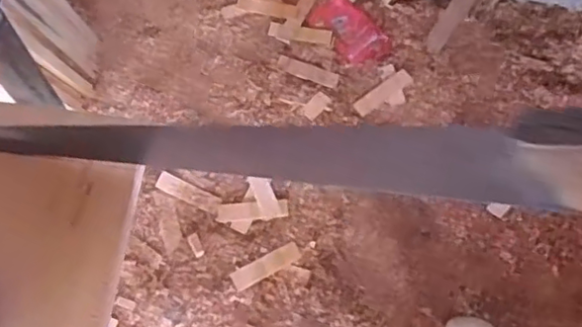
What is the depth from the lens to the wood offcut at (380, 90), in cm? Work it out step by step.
Edge pixels: (357, 113), (409, 73)
Physical size across the view ≈ 15.1 cm
Size in the image = √((409 − 357)² + (113 − 73)²) = 66 px
Focal length ≈ 610 px
Depth = focal length × physical size / size in the image = 610 × 15.1 / 66 = 139.6 cm
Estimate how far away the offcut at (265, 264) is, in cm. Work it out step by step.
Edge pixels: (232, 283), (299, 249)
Physical size across the view ≈ 15.3 cm
Size in the image = √((299 − 232)² + (283 − 249)²) = 75 px
Depth = focal length × physical size / size in the image = 610 × 15.3 / 75 = 124.4 cm
